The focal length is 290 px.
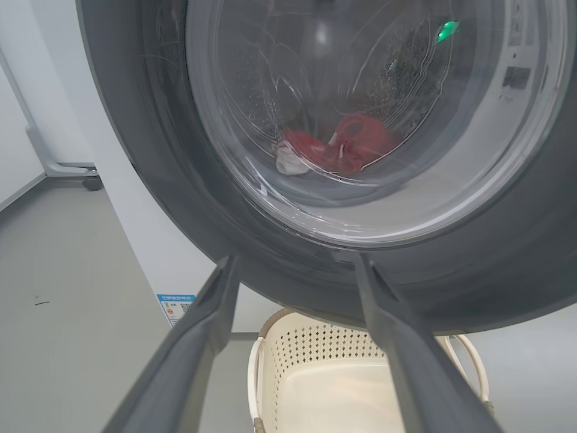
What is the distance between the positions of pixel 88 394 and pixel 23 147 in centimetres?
87.3

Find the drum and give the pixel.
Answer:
[394,72]

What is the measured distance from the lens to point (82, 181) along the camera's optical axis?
3.035ft

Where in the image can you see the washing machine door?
[511,252]

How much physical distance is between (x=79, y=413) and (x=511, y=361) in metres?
0.757

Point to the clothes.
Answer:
(356, 147)

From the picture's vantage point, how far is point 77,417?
38.2 cm

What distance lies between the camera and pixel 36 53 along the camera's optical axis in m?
0.814

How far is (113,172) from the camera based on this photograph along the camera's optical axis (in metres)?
0.365

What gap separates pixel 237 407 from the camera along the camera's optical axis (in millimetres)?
413

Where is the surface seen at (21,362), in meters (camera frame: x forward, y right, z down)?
(0.423, -0.403, 0.220)

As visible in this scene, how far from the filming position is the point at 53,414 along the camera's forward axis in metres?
0.380

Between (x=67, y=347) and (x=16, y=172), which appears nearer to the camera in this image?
(x=67, y=347)

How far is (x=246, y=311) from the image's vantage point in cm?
44.9

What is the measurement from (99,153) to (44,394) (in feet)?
1.156

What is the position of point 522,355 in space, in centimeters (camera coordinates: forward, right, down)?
(56.6, 47.9, 28.5)

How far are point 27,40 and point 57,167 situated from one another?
0.372 metres

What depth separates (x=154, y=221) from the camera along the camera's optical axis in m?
0.409

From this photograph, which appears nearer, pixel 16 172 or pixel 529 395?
pixel 529 395
